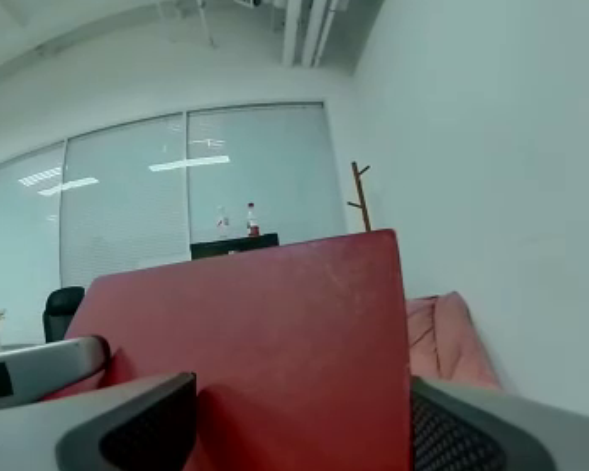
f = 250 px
Which one is deeper in the image, the spot at <176, 51> or the book at <278, 422>?
=> the spot at <176, 51>
the depth at the spot at <137, 358> (m)? A rough figure will do.
=> 0.1 m
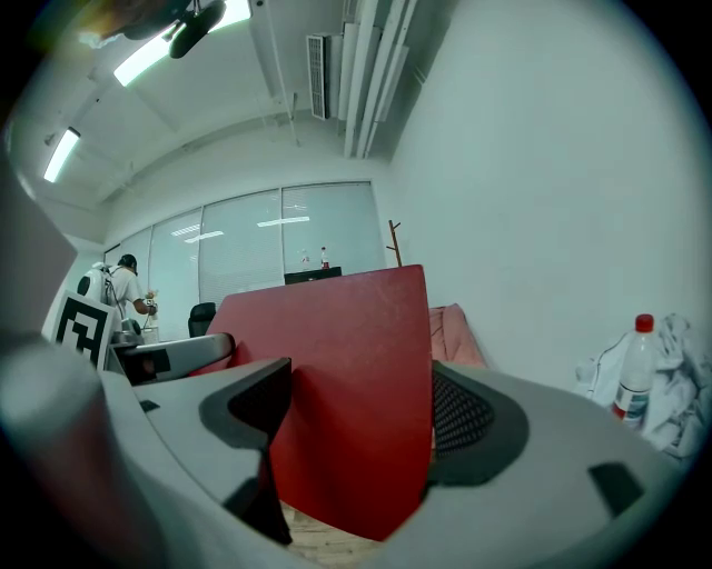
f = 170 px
Which one is deeper in the image, the spot at <367, 316> or the book at <344, 389>?
=> the spot at <367, 316>
the depth at the spot at <467, 208> (m)? A rough figure will do.
=> 0.9 m
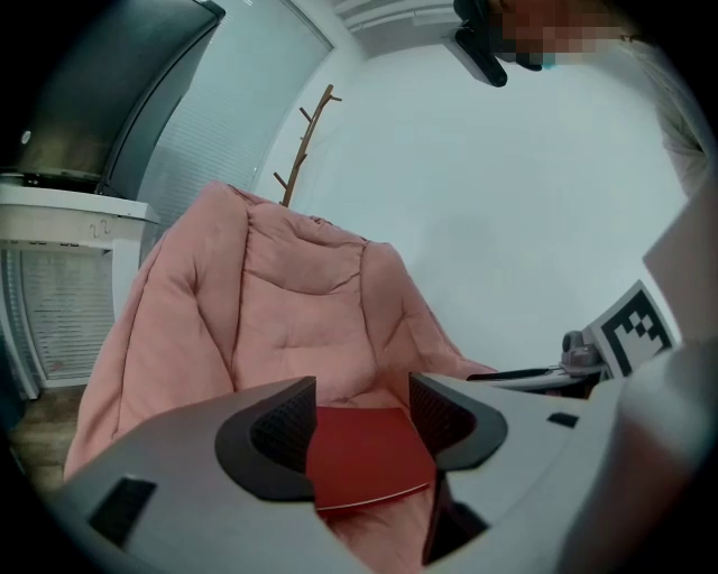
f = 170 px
Which one is deeper in the image, the spot at <351, 161> or the spot at <228, 355>?
=> the spot at <351, 161>
the depth at the spot at <388, 188> (m)? A rough figure will do.
=> 0.7 m
